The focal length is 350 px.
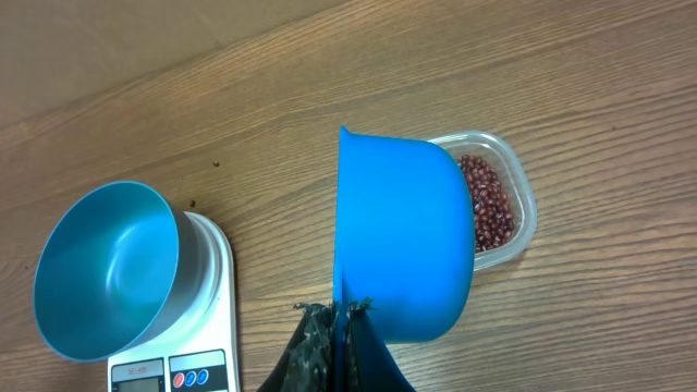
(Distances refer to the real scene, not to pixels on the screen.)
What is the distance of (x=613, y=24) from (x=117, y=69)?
657 mm

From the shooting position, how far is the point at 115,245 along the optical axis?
0.40 m

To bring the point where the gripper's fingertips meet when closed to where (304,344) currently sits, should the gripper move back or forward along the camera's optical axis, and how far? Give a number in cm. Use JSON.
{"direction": "back", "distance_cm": 2.6}

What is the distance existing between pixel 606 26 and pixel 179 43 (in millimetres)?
542

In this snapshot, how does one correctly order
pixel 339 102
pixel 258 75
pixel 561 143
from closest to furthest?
pixel 561 143, pixel 339 102, pixel 258 75

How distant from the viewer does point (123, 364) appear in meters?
0.38

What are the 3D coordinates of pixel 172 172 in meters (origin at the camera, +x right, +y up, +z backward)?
(-0.234, 0.029, -0.475)

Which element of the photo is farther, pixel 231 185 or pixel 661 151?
pixel 231 185

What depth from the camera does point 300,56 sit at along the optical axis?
482 mm

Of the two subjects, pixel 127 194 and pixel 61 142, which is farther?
pixel 61 142

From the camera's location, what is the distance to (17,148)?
22.74 inches

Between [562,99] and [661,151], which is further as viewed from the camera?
[562,99]

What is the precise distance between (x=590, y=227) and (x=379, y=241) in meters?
0.32

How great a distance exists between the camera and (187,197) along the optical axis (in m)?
0.46

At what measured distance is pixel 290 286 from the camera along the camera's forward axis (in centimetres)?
38.2

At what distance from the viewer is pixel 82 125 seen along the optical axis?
55.4 centimetres

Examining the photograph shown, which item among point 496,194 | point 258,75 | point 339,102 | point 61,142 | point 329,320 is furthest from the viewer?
point 61,142

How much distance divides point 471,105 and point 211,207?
1.089ft

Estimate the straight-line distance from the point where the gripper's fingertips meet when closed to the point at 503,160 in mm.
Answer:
253

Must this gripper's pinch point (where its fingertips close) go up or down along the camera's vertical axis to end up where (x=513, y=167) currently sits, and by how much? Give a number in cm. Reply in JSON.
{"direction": "up", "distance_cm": 5.7}

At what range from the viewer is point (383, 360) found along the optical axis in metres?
0.06

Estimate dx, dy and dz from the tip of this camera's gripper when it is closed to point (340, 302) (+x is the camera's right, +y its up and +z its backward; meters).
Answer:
(-0.001, 0.009, 0.009)

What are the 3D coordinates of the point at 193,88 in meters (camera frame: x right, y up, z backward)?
(-0.223, 0.154, -0.515)

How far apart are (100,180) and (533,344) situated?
57.5cm

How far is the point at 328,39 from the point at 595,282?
41.3cm

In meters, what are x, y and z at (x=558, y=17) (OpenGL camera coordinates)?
(0.243, 0.202, -0.401)

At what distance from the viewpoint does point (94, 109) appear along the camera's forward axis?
21.98 inches
